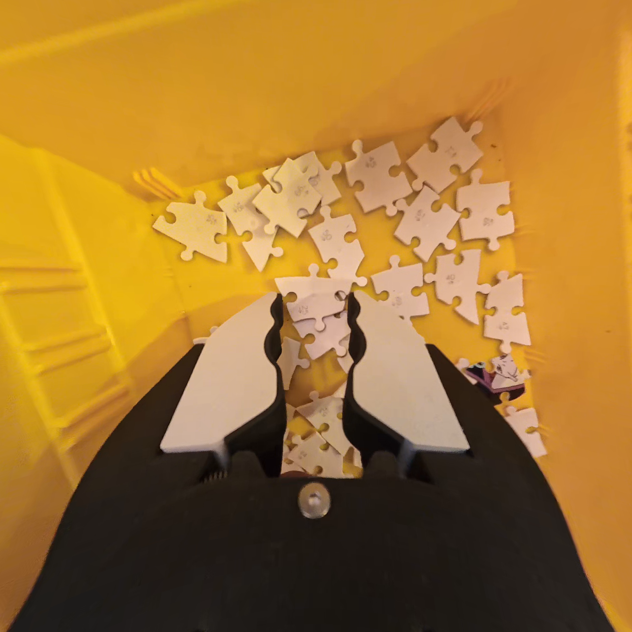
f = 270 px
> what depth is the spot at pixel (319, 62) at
0.085 m
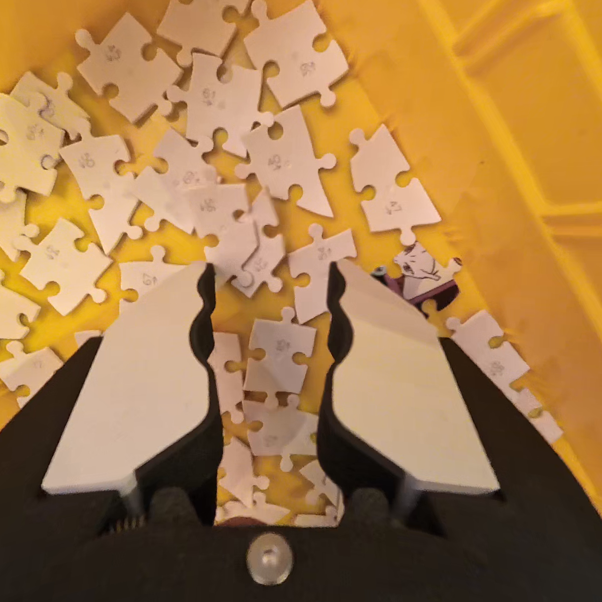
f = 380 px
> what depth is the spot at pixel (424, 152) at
0.127 m
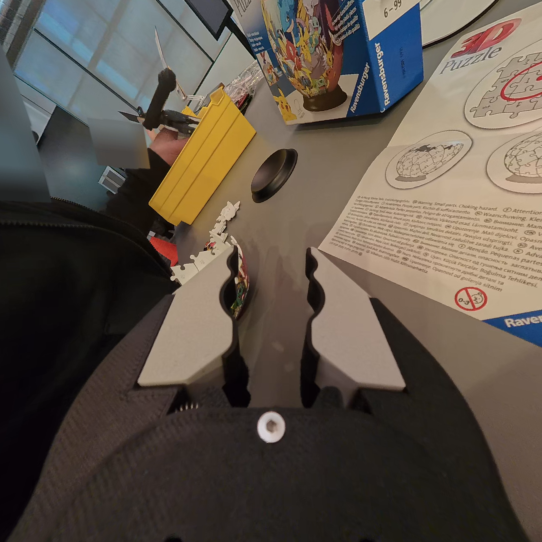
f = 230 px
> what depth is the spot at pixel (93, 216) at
0.287 m
